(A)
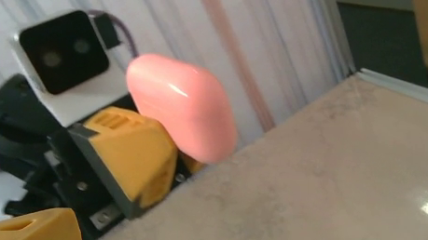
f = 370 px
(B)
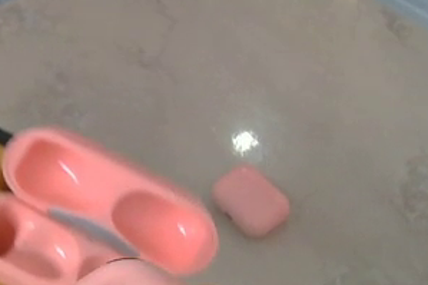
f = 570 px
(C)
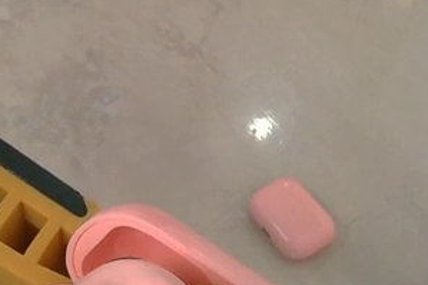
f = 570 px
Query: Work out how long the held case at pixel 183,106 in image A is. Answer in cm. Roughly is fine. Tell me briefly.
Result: close to 6 centimetres
